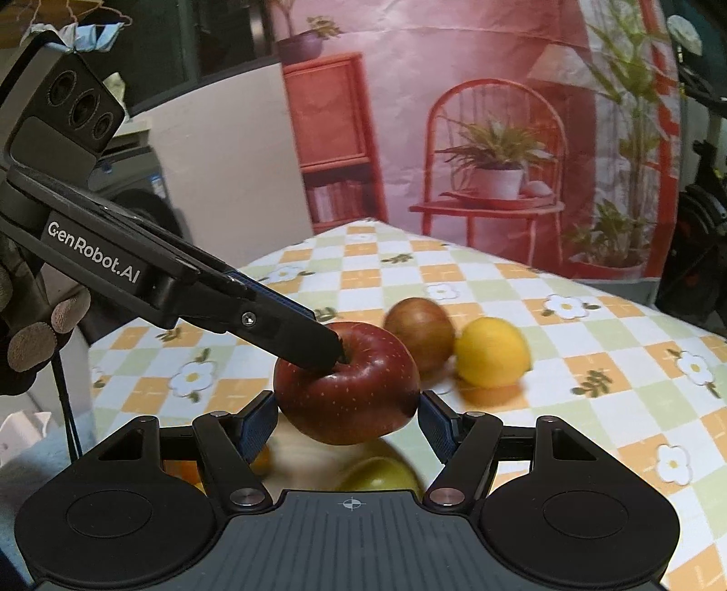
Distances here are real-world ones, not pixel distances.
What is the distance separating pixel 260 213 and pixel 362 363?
122.6 centimetres

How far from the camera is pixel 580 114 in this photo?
25.16 inches

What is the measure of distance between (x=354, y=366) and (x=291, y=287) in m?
0.352

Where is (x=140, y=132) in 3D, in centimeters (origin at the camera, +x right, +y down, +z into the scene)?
(-82.3, -73.3, 101.2)

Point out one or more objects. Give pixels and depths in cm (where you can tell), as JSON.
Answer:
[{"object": "orange fruit", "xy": [181, 470]}, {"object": "printed backdrop", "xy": [500, 136], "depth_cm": 72.5}, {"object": "green-yellow fruit", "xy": [379, 473], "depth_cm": 15.8}]

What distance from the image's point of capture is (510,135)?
718 millimetres

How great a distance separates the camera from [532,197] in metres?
0.799

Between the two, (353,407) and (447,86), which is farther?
(447,86)

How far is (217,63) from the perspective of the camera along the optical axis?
102.6cm

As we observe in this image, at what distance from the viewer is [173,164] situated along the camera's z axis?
1127mm

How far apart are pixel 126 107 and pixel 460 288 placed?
1.598m

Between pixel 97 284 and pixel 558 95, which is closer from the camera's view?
pixel 97 284

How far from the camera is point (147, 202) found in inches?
40.14

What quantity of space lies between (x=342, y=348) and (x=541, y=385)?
20.4cm

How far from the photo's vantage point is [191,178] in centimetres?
115.8

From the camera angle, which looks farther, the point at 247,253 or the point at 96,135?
the point at 247,253

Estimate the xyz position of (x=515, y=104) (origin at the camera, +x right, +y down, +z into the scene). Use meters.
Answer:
(0.429, -0.549, 0.669)

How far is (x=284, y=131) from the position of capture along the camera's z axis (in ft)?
3.470
